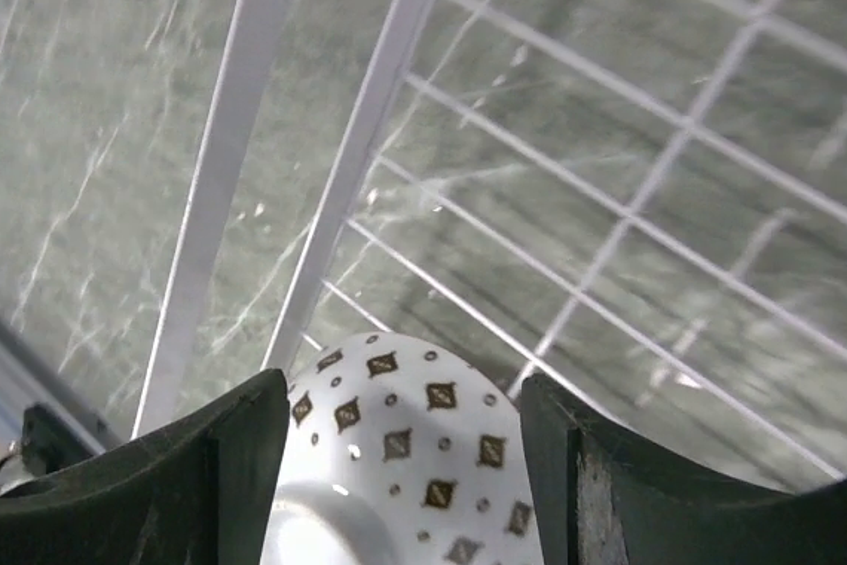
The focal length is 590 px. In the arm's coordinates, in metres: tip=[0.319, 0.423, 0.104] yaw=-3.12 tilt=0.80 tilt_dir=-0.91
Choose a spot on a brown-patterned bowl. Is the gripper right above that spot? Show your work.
Brown-patterned bowl: pixel (403, 541)
Where the gripper would land: (542, 305)
Offset right in the image ~ -0.002 m
Offset up in the image ~ -0.048 m
Image right, in the arm's axes = (cos(yaw), sin(yaw)) = (cos(-3.12), sin(-3.12)) = (-1.000, -0.022)
Image up, in the arm's axes = (-sin(yaw), cos(yaw)) = (0.022, -1.000)
Move = offset right * image right + offset up * image up = -0.002 * (-1.000, -0.022) + (-0.048) * (0.022, -1.000) = (0.001, 0.048) m
New position = tip + move = (0.319, 0.423) + (0.001, 0.048) = (0.320, 0.471) m
Length of the move = sqrt(0.001**2 + 0.048**2) = 0.048 m
Lined up (within 0.02 m)? 0.048 >= 0.02, so no
